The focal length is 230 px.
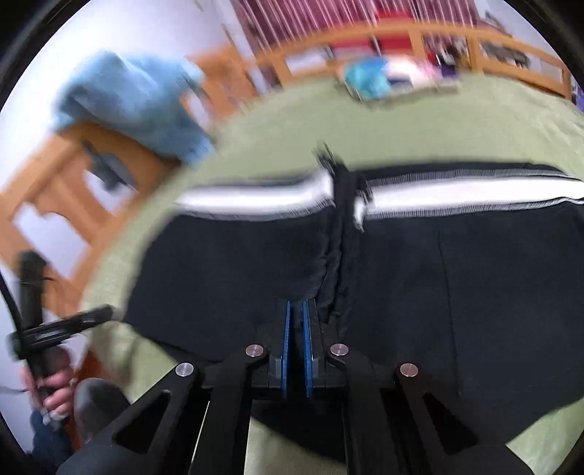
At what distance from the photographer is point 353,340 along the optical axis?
0.15 meters

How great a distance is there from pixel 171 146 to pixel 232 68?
656mm

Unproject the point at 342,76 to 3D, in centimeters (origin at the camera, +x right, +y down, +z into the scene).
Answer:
(15.3, -57.4, 57.3)

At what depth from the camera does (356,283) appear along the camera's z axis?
175 mm

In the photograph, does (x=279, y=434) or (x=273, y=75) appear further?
(x=273, y=75)

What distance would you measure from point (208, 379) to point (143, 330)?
0.21 m

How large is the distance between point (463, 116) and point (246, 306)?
0.54 m

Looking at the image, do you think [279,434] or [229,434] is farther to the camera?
[279,434]

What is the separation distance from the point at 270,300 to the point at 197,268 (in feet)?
0.35

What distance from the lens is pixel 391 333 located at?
0.456 ft

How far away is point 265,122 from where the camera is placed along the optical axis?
26.56 inches

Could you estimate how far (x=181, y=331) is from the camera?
0.19 metres

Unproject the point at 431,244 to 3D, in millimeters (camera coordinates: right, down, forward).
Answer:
(117, -4, 170)

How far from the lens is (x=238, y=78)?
2.927 feet

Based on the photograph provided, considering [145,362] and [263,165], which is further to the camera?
[263,165]

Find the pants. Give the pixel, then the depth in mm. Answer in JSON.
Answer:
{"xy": [438, 292], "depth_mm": 142}

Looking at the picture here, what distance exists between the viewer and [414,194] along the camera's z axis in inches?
8.01

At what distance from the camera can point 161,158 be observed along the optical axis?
2.039 feet
